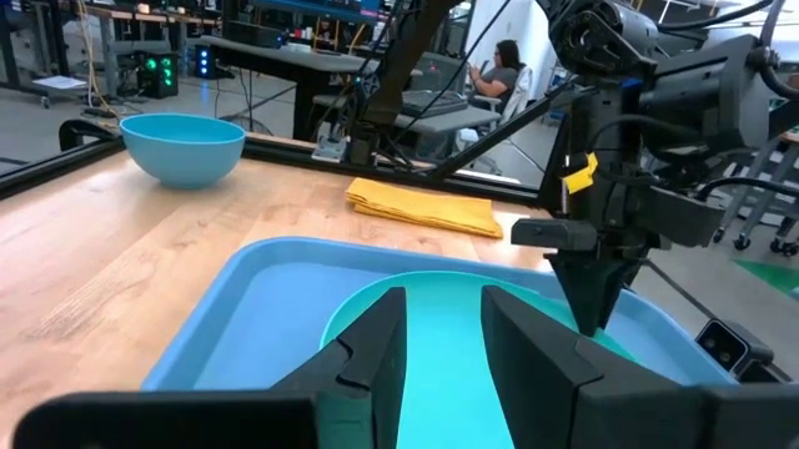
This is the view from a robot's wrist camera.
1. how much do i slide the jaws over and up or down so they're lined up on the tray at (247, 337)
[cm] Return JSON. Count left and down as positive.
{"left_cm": 13.3, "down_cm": 13.3}
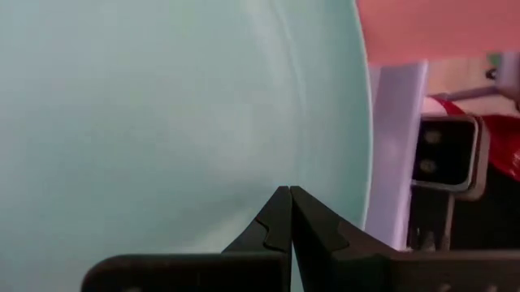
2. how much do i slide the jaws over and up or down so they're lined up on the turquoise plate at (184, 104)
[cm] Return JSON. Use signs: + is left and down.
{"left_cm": 4.1, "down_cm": -3.7}
